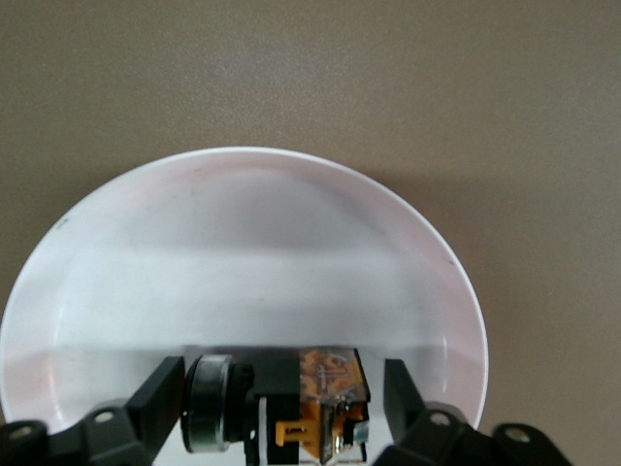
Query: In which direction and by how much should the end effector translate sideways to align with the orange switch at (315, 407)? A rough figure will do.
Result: 1 cm to the right, roughly.
